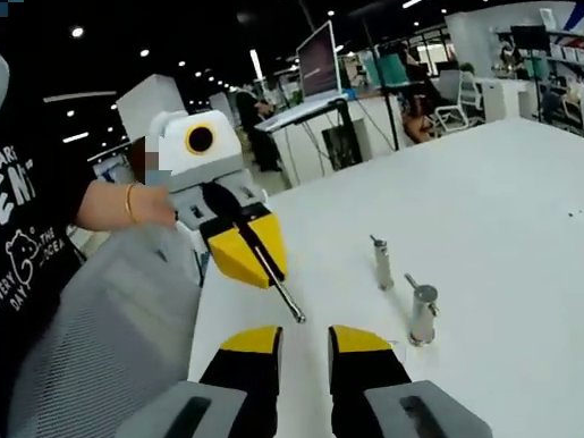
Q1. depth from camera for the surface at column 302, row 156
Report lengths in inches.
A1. 77.2 inches

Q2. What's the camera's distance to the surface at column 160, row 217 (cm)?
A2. 27.1 centimetres

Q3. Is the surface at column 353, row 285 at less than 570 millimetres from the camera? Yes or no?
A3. yes

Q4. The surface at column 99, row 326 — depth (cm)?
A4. 19.9 centimetres

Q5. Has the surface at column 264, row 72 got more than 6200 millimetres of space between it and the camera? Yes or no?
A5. no

